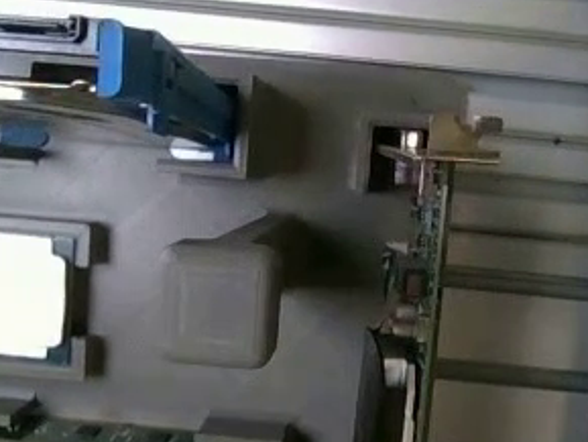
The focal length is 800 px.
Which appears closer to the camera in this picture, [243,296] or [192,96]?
[243,296]

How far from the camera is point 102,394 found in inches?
13.41

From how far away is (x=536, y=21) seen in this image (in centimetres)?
32.3

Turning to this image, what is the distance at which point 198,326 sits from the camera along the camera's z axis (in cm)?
19.1

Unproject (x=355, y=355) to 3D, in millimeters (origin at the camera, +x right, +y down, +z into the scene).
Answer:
(26, 56, 330)

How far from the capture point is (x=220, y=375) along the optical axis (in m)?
0.335

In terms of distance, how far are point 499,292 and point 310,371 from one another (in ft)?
0.282

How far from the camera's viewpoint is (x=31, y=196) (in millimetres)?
339

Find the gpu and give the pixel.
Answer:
[416,290]

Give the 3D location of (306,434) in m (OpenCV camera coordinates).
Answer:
(0.005, 0.090, 0.333)

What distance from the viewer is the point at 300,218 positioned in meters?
0.329

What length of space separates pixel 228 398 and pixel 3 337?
0.313ft

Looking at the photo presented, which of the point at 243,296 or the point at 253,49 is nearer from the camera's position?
the point at 243,296

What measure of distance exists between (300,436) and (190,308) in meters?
0.161

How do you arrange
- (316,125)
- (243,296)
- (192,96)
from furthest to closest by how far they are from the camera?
(316,125)
(192,96)
(243,296)

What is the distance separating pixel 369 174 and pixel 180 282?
0.119m

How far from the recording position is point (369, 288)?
328 mm

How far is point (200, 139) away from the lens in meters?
0.277
